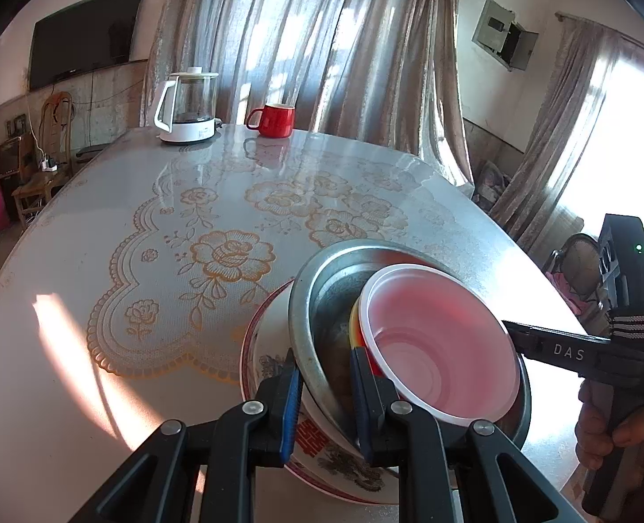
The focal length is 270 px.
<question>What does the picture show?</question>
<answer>A gripper is in front of a stack of bowls and a plate on a shiny table, with a red mug and a white-handled glass pitcher farther back near curtains.</answer>
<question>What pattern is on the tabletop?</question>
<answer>Gold and tan flowers</answer>
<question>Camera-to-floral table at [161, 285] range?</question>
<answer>around 8.8 inches</answer>
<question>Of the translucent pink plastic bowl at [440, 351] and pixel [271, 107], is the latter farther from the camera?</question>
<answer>yes</answer>
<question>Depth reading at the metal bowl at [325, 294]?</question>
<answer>around 6.0 inches</answer>
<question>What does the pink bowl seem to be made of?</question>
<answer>Plastic</answer>
